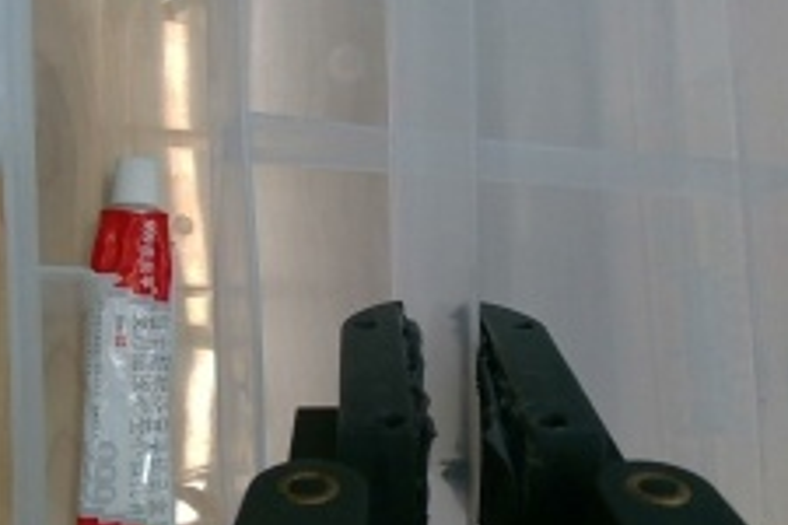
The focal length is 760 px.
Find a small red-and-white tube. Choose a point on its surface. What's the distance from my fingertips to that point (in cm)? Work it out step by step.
Where the fingertips would meet: at (430, 362), depth ≈ 11.2 cm
Small red-and-white tube: at (124, 386), depth ≈ 24.1 cm
Forward = object depth - fingertip depth = 24.1 - 11.2 = 12.9 cm
Right of the fingertips ≈ -8.7 cm
Down from the fingertips ≈ 1.5 cm
Distance = √(forward² + right² + down²) = √(12.9² + (-8.7)² + 1.5²) = 15.6 cm
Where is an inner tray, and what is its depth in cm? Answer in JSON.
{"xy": [425, 162], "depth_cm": 13.1}
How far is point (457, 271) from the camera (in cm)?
12.4
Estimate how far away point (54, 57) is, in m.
0.256
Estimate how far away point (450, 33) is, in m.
0.136
